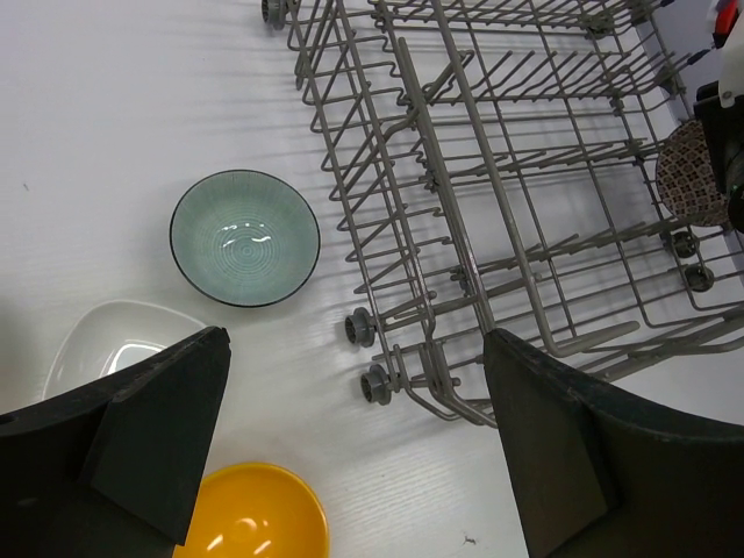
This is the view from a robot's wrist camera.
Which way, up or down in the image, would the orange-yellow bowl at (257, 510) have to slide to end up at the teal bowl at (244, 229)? Up
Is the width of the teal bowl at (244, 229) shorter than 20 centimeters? Yes
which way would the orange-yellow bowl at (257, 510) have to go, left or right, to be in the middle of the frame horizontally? Right
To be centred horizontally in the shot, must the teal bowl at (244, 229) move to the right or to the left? Right
